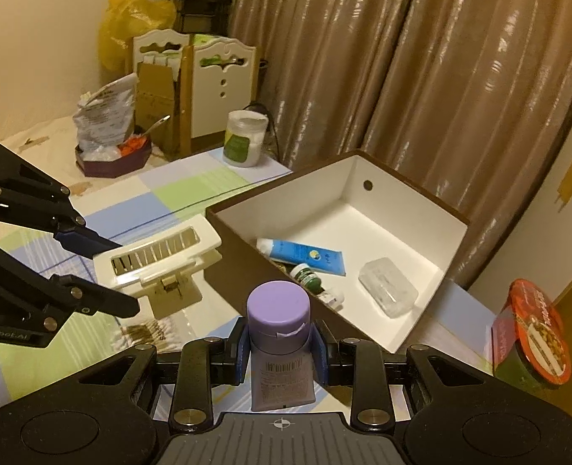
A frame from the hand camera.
How far does the camera sit from the point at x=206, y=360? I need it in m. approx. 0.082 metres
How far does the camera sit from the point at x=63, y=111? I need it in m. approx. 1.236 metres
How far does the camera sit from the point at x=426, y=223? I need it in m. approx. 0.502 metres
How far does the camera sit from the point at x=296, y=33? I need it in m. approx. 1.329 metres
How far does the camera sit from the point at x=378, y=46? I need it in m. approx. 1.124 metres
How far does the camera sit from the point at x=477, y=283? I need it in m. approx. 1.169 metres
So is the point at x=262, y=264 further from the camera than 0.55 metres, would you say? True or false? false
Estimate the true distance between the point at x=206, y=360 and the point at x=63, y=111. I need it in m. approx. 1.755 metres
